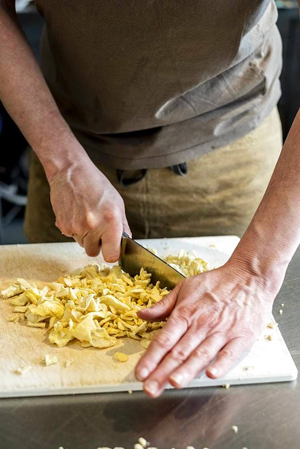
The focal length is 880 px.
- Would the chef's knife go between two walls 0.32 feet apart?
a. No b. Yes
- b. Yes
